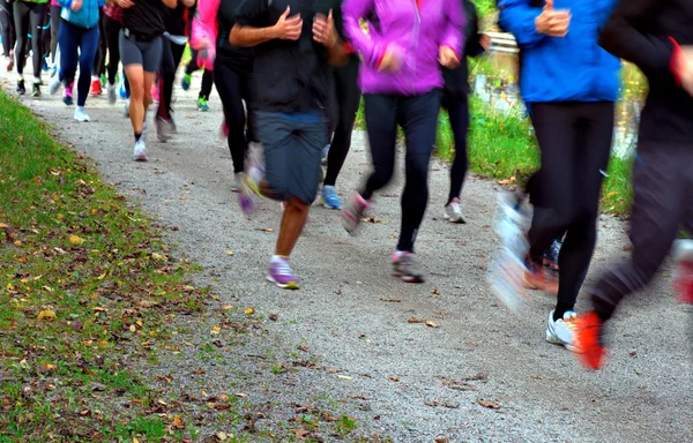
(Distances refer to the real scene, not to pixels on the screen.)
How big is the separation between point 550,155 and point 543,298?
6.88 feet

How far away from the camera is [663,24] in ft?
13.7

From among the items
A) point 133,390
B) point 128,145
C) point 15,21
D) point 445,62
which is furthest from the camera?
point 15,21

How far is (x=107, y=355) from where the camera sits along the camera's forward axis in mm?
5504

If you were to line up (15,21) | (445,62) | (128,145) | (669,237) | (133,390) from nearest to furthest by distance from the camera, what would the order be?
(669,237), (133,390), (445,62), (128,145), (15,21)

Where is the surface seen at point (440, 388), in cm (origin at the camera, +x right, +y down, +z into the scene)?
(47, 84, 528)

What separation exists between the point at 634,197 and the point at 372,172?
305 centimetres

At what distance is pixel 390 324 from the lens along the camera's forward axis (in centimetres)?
636

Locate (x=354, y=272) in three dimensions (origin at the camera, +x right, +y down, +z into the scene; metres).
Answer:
(0.05, 0.37, 7.60)

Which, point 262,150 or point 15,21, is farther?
point 15,21

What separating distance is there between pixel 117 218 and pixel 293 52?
8.94ft

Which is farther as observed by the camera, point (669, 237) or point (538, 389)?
point (538, 389)

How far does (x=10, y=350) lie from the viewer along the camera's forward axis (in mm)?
5422

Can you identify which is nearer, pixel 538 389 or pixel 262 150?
pixel 538 389

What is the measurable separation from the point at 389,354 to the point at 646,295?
8.06ft

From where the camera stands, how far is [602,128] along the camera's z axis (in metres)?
5.45

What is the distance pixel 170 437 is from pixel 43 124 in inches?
374

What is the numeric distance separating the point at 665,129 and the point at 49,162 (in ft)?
24.0

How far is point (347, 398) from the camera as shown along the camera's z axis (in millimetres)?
5066

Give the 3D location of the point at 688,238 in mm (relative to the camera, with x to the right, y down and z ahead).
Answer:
(1365, 67, 4191)

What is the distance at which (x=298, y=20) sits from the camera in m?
6.46

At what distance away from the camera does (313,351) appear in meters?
5.77

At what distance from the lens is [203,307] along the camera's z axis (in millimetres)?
6484
